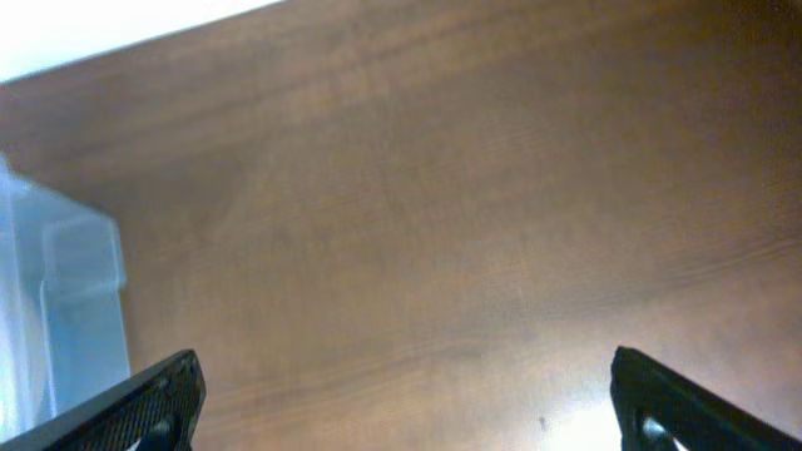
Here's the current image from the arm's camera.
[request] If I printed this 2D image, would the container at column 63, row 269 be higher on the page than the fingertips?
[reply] yes
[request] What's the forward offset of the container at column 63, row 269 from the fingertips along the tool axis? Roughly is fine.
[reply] 26 centimeters
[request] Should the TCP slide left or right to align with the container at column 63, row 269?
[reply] left
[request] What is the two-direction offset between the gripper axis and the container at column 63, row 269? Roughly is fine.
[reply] 33 centimeters to the left; 13 centimeters down
